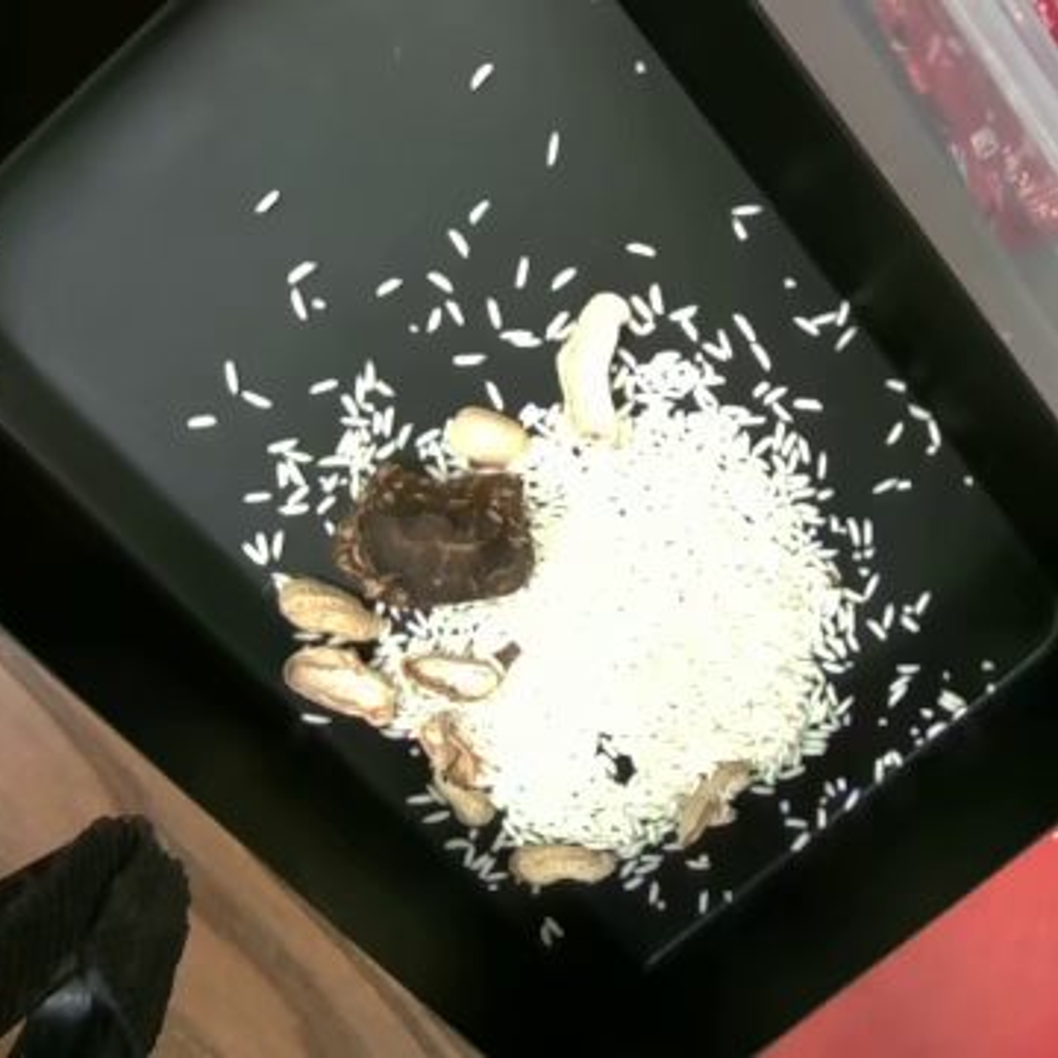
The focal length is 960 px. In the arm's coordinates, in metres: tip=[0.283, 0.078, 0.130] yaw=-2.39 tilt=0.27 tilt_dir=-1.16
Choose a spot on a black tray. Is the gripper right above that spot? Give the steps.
Black tray: pixel (54, 486)
Going straight down, the gripper lands at: (583, 557)
Error right in the picture ≈ -0.120 m
Error up in the picture ≈ 0.018 m
Picture right, in the arm's axes = (cos(yaw), sin(yaw)) = (cos(-2.39), sin(-2.39)) = (-0.731, -0.683)
Picture up, in the arm's axes = (-sin(yaw), cos(yaw)) = (0.683, -0.731)
Move = error right × picture right + error up × picture up = -0.120 × (-0.731, -0.683) + 0.018 × (0.683, -0.731) = (0.100, 0.069) m
New position = tip + move = (0.283, 0.078) + (0.100, 0.069) = (0.383, 0.147) m
Distance to move = √(0.100² + 0.069²) = 0.121 m
Lined up (within 0.02 m)? 0.121 ≥ 0.02, so no
